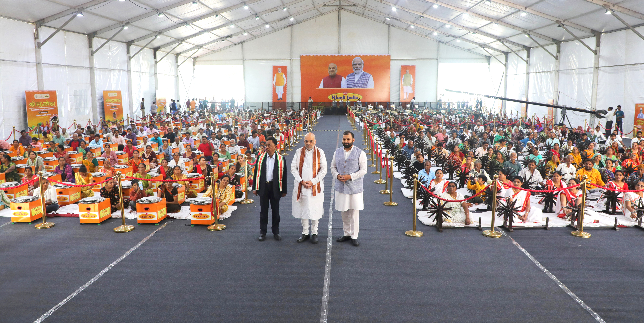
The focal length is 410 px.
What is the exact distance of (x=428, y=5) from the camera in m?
23.0

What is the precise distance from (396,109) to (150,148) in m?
25.9

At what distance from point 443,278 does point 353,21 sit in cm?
3476

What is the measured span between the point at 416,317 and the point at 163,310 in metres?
2.48

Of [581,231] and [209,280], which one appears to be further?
[581,231]

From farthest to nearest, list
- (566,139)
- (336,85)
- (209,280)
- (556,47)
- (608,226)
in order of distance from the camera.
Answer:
(336,85), (556,47), (566,139), (608,226), (209,280)

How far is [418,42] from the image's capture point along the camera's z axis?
119 ft

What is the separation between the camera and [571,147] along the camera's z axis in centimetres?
1217

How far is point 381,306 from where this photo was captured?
13.4 feet

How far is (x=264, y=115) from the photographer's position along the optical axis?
963 inches

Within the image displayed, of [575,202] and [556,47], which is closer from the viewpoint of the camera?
[575,202]

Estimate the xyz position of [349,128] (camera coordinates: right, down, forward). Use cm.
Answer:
(174, -206, 2562)

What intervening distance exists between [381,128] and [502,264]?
47.2ft

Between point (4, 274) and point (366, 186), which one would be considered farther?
point (366, 186)

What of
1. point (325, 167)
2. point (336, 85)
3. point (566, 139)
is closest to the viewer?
point (325, 167)

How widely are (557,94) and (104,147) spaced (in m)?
23.8

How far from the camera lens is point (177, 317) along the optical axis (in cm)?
390

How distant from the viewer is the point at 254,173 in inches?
233

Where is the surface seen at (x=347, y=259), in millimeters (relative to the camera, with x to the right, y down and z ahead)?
(326, 1269, 5250)

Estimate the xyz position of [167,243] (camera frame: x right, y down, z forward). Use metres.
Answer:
(-2.24, 1.19, 5.90)

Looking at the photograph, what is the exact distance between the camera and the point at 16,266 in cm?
507

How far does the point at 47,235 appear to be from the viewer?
20.5 feet

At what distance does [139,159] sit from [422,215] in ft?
22.4
